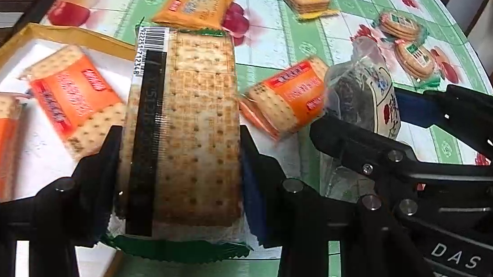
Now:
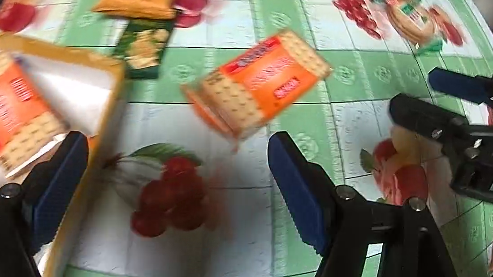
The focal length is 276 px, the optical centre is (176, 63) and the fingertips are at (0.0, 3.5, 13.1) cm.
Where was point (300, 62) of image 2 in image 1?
[325, 83]
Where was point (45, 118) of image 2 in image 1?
[118, 108]
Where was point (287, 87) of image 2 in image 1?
[316, 101]
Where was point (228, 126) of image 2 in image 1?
[271, 127]
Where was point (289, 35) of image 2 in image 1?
[317, 61]
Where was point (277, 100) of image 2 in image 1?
[308, 110]
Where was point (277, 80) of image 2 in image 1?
[308, 95]
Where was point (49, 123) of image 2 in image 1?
[121, 112]
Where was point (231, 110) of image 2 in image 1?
[273, 115]
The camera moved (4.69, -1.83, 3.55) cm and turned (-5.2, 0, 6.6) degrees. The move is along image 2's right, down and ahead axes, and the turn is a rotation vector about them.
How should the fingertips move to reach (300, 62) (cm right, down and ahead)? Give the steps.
Same point in image 1: (325, 83)
Lens distortion: too large to triangulate
Depth by eye ≈ 20.9 cm
Right of the camera ≈ 10.0 cm
Down from the camera ≈ -0.1 cm
Offset = (right, down, depth) − fingertips = (10.0, -0.1, 20.9) − (0.0, 3.5, 13.1) = (10.0, -3.6, 7.8) cm
Would closing now pinch that exact spot? no
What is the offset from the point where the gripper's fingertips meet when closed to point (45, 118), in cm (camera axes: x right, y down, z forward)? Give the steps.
Same point in image 1: (118, 108)
Lens distortion: too large to triangulate
Depth by eye ≈ 16.1 cm
Right of the camera ≈ -8.5 cm
Down from the camera ≈ 3.5 cm
Offset = (right, down, depth) − fingertips = (-8.5, 3.5, 16.1) − (0.0, 3.5, 13.1) = (-8.5, 0.0, 3.0) cm
Would closing now pinch that exact spot? no
